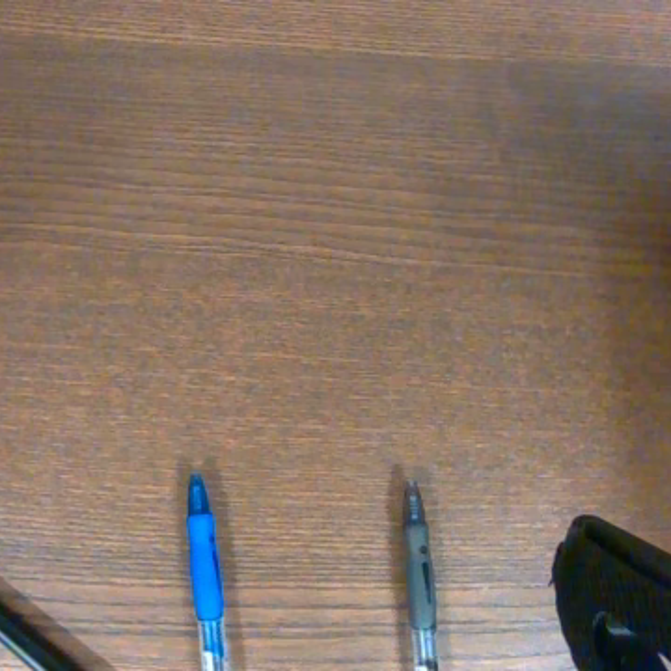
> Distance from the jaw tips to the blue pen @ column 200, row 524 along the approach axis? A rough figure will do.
About 0.12 m.
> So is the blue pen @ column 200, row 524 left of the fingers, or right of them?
Left.
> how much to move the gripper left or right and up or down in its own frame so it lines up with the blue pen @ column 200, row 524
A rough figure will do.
0.03 m left, then 0.10 m down.
